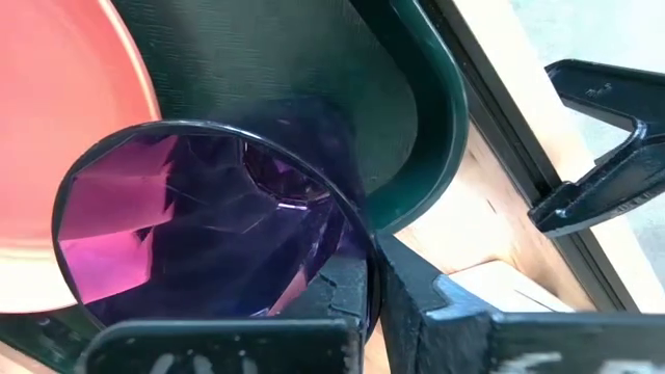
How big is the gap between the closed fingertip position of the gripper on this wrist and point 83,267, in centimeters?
9.5

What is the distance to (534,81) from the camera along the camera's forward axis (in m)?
0.174

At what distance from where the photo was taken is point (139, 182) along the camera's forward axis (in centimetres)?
11.9

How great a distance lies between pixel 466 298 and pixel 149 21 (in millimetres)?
194

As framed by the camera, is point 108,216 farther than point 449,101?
No

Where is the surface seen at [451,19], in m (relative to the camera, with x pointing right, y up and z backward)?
(0.053, 0.079, -0.157)

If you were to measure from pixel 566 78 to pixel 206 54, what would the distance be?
9.80 inches

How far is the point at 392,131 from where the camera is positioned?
195 millimetres

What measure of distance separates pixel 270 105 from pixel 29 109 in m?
0.133

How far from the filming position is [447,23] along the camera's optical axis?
15.8 centimetres

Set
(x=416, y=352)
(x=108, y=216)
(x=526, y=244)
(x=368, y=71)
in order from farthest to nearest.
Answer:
(x=526, y=244) > (x=368, y=71) > (x=108, y=216) > (x=416, y=352)

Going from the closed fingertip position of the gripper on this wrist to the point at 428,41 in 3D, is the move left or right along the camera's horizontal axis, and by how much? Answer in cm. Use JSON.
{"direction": "right", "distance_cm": 3.1}

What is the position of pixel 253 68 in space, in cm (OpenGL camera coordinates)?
(-4.6, 6.4, -18.1)

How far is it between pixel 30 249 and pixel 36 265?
0.014 m

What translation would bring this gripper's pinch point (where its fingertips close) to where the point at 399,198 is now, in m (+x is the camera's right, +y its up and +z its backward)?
(0.025, 0.012, -0.089)

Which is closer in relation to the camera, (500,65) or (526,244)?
(500,65)

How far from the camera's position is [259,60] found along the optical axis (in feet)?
0.587

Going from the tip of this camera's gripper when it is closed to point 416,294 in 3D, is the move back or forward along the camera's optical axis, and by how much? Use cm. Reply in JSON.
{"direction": "back", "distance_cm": 4.4}

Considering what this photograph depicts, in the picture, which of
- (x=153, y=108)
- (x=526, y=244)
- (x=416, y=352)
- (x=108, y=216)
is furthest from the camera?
(x=526, y=244)

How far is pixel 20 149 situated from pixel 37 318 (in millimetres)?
140

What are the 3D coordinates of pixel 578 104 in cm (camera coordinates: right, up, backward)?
(15.9, 5.5, -22.1)

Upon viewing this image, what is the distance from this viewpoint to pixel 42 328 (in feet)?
0.827

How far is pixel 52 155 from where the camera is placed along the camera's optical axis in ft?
0.642

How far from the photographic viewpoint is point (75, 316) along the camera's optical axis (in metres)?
0.256

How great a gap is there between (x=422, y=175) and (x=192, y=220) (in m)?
0.123

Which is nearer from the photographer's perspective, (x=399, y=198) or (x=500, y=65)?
(x=500, y=65)

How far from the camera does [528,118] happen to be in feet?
0.582
